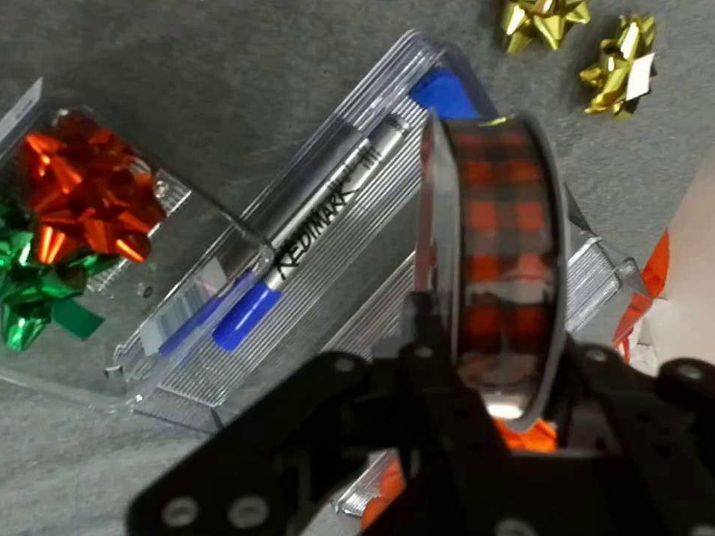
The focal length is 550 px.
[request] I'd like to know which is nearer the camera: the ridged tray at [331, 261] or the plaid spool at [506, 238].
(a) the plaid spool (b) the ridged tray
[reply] (a) the plaid spool
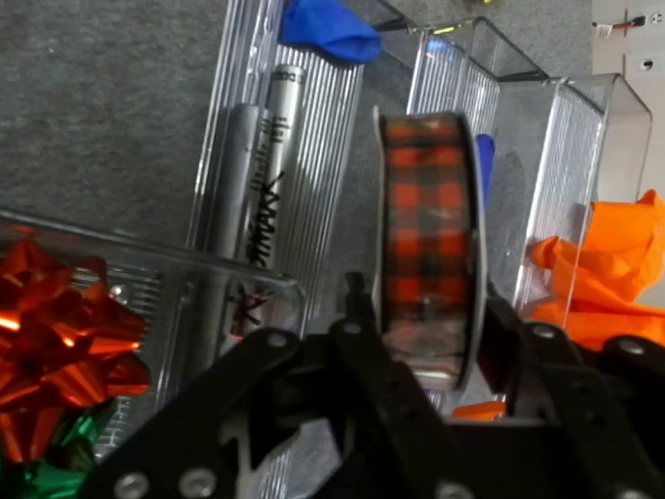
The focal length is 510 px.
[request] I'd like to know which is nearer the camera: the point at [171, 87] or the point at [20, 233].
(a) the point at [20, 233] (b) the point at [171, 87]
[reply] (a) the point at [20, 233]
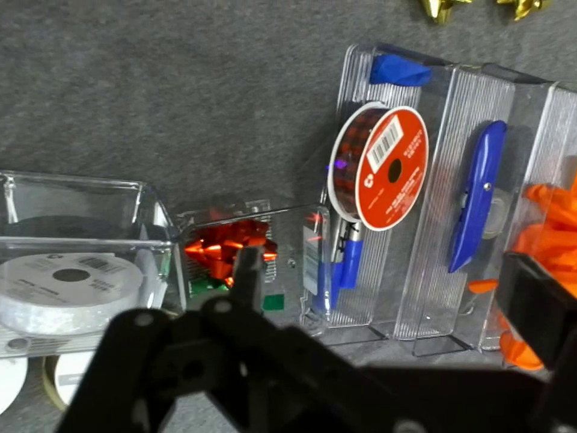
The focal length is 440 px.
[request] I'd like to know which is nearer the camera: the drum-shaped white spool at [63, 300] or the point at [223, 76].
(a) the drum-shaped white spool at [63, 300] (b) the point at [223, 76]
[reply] (a) the drum-shaped white spool at [63, 300]
